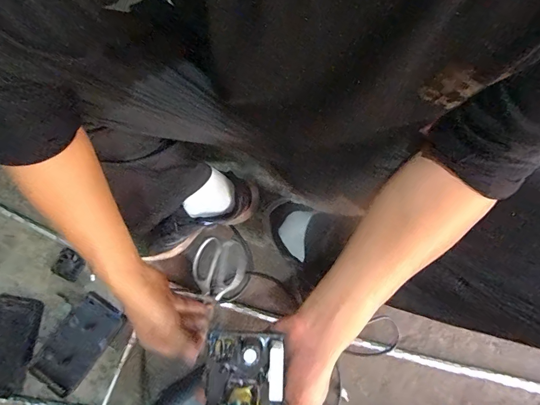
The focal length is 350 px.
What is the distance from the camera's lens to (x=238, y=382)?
1.162 feet

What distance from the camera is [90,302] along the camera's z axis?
624 mm

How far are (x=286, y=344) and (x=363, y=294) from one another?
9.3 centimetres

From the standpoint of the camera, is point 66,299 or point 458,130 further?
point 66,299

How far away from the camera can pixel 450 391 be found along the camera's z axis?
2.127 ft

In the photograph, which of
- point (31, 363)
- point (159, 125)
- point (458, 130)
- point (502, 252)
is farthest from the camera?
point (31, 363)

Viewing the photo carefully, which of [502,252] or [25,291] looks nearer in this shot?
[502,252]

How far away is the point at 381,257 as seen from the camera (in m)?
0.364

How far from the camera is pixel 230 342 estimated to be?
1.167 ft

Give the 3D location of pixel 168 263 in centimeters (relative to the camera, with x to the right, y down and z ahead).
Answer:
(-19.7, 11.7, 66.6)

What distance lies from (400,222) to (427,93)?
14.0cm

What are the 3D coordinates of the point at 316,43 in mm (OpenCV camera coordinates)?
(60, -208, 462)

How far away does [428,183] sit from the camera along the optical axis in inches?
13.99

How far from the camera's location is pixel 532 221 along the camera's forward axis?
0.372 m

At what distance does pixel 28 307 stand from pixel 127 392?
0.793ft

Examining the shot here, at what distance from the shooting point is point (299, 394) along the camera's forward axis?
334 millimetres

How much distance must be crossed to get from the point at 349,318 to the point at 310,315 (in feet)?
0.127

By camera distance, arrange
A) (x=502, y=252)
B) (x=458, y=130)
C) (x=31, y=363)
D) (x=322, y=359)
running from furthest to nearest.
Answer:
(x=31, y=363)
(x=502, y=252)
(x=322, y=359)
(x=458, y=130)

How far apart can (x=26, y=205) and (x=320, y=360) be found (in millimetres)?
630

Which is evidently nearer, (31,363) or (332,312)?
(332,312)

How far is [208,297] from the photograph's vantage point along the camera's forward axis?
61.8 cm

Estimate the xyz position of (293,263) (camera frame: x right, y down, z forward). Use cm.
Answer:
(3.7, 9.8, 56.7)

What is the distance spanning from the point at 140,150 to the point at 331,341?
333mm
